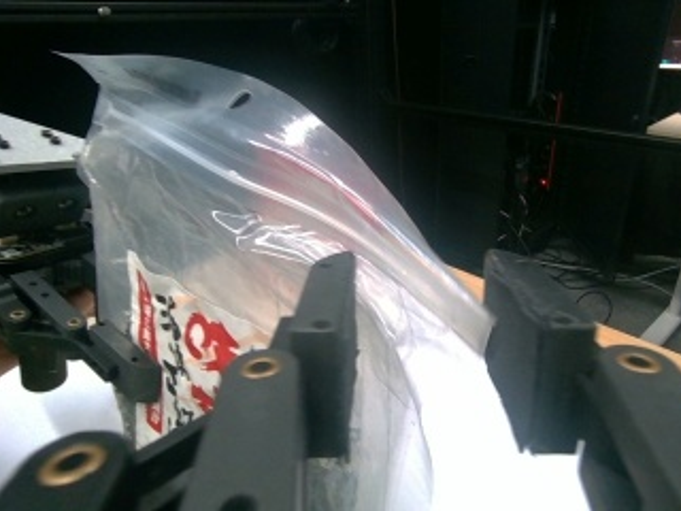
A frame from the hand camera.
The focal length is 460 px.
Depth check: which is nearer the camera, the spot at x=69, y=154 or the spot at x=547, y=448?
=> the spot at x=547, y=448
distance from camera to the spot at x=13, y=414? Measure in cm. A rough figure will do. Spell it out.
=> forty-seven centimetres
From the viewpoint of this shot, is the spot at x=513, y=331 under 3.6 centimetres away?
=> no
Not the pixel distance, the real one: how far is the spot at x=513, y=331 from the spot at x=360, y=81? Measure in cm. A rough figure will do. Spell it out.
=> one hundred fifty-five centimetres
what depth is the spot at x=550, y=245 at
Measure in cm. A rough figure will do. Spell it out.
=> two hundred twelve centimetres
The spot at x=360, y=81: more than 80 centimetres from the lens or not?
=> yes
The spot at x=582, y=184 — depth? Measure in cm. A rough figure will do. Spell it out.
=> one hundred eighty-nine centimetres
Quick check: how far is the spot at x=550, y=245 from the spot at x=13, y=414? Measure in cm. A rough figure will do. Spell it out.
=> two hundred twelve centimetres
